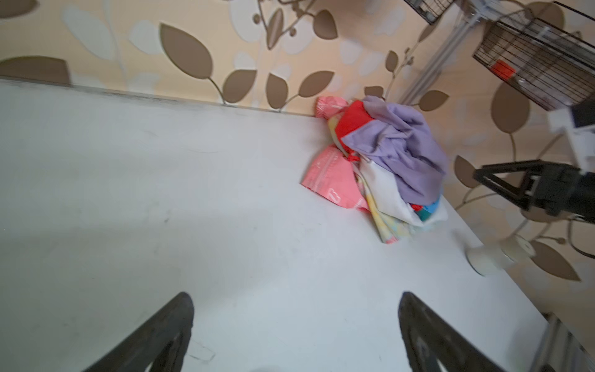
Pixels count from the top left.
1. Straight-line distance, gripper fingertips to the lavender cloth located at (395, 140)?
44.3 centimeters
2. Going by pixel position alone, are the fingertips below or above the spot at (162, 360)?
above
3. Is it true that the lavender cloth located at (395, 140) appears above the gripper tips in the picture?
yes
